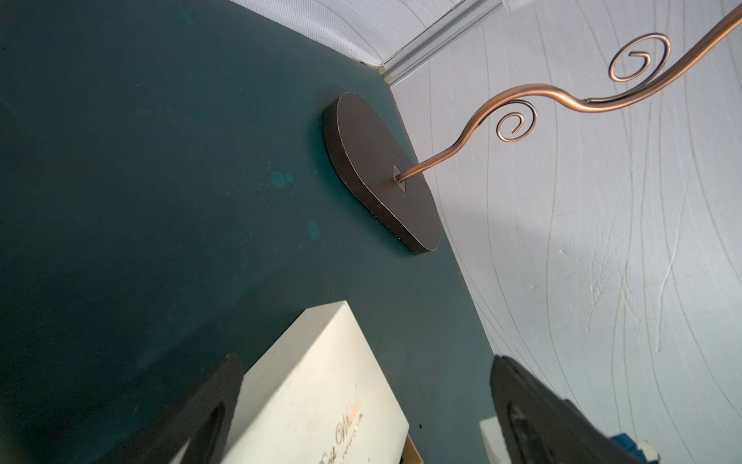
lateral delta fingertips to the white box @ x=318, y=410
Give it in cm. Round it. Leave out the unit. Count left as positive. Answer: 2
Tell me the up/down offset of the white box @ x=318, y=410 relative to the end effector's line of sight in the wrist image. Give it in cm. Round it. Leave out the unit. Use signs: + is up. Answer: -3
